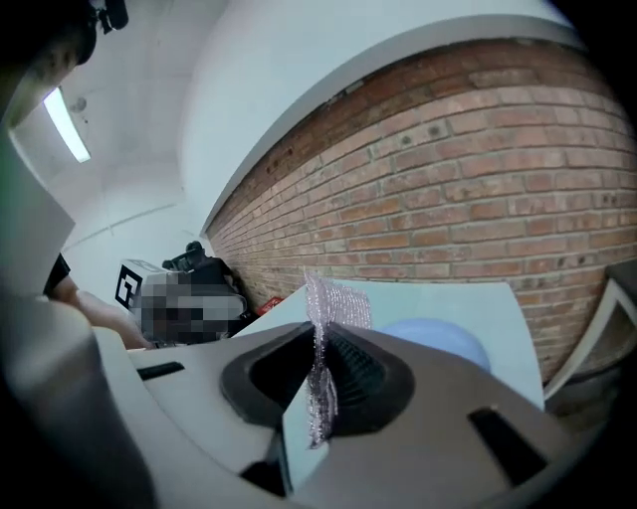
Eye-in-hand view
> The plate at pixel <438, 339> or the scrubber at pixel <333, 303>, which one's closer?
the scrubber
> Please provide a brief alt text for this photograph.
Gripper with sparkly mesh near brick wall
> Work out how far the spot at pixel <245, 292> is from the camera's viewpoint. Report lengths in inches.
roughly 70.8 in
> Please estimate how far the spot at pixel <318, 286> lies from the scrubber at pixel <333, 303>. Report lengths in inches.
roughly 0.7 in
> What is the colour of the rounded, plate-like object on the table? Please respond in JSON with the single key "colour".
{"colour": "blue"}
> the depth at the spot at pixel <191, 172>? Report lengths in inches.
roughly 52.4 in
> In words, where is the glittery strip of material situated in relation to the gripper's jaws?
The glittery strip is between the jaws of the gripper.
